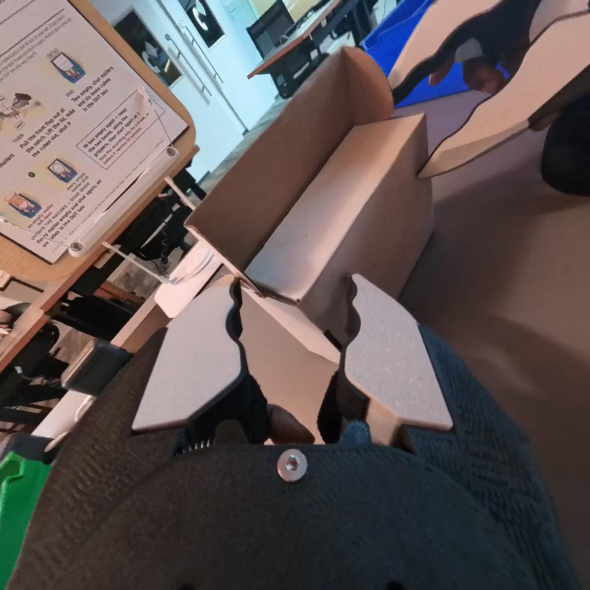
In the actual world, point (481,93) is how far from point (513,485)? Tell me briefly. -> The direct distance between point (481,93) and point (513,485) works out to 43.1 centimetres.
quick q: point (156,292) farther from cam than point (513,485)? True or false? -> true
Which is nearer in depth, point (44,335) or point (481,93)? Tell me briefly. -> In the depth comparison of point (44,335) and point (481,93), the closer one is point (481,93).
